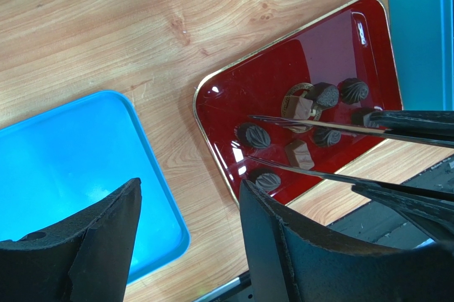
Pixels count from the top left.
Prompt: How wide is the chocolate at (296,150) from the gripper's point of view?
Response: 0.023 m

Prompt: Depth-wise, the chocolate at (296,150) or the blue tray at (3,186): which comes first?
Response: The blue tray

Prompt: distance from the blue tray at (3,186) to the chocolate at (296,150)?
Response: 0.286 m

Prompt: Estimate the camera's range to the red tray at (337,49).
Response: 0.301 m

